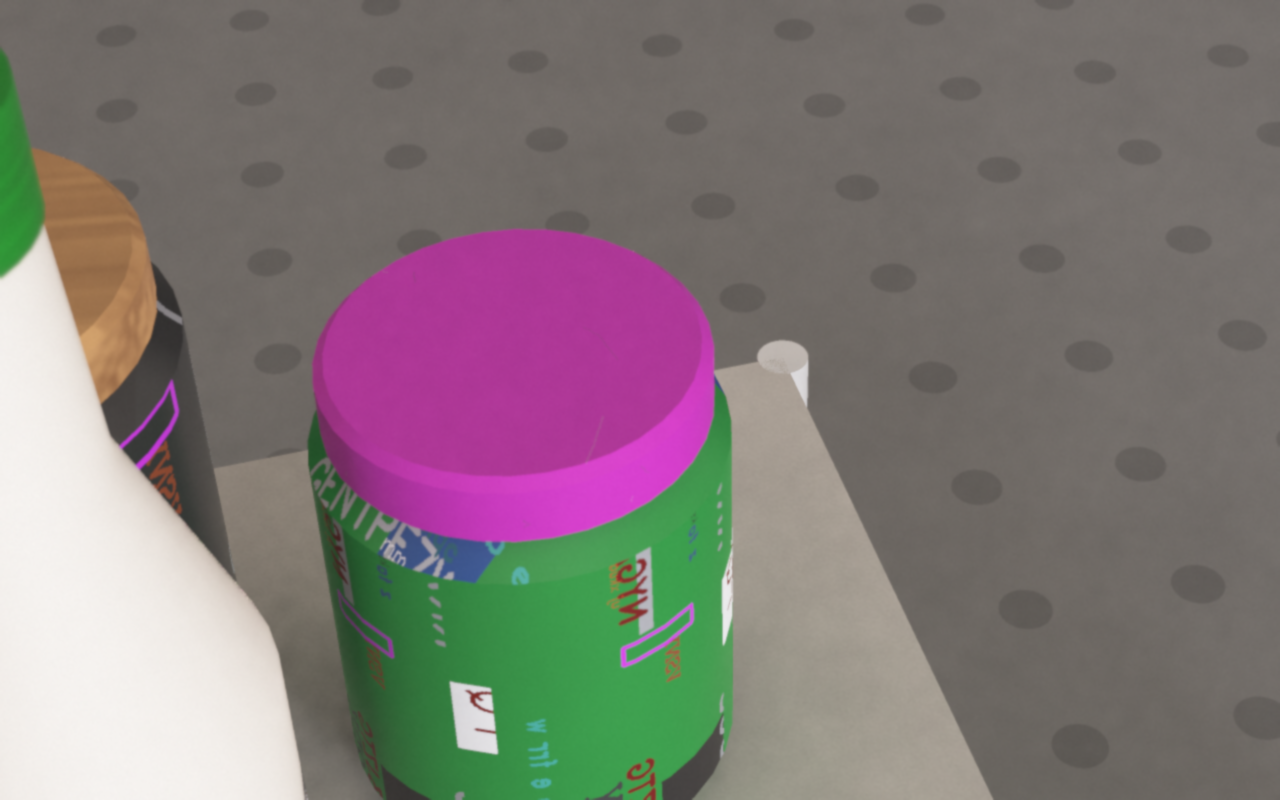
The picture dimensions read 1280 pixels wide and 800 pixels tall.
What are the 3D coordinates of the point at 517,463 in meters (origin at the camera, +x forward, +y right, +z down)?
(0.385, -0.020, 0.010)

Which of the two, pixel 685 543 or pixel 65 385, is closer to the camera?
pixel 65 385

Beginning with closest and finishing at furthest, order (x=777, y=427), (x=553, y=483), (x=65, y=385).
(x=65, y=385), (x=553, y=483), (x=777, y=427)

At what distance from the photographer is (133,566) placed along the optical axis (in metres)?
0.274

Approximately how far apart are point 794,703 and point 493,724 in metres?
0.083

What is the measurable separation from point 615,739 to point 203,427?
94 millimetres

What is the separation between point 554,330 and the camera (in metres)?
0.410

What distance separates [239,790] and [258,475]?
0.247 m

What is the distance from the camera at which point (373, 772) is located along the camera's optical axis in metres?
0.452

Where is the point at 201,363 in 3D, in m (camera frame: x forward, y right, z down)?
(0.898, -0.166, -0.014)

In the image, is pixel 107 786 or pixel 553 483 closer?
pixel 107 786

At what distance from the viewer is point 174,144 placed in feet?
3.299

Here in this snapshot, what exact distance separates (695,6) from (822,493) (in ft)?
1.926

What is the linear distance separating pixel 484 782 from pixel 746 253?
20.87 inches

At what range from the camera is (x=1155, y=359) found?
0.884 metres

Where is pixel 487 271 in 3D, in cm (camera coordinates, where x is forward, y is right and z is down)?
(42.3, -2.7, -2.3)

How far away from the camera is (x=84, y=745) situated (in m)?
0.273

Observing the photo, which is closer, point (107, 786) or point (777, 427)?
point (107, 786)

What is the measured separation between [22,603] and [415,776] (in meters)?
0.181

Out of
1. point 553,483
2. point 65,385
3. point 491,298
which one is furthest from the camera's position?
point 491,298

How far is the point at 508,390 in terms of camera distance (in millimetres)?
399

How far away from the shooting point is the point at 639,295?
41.7 cm

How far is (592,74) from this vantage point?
40.77 inches
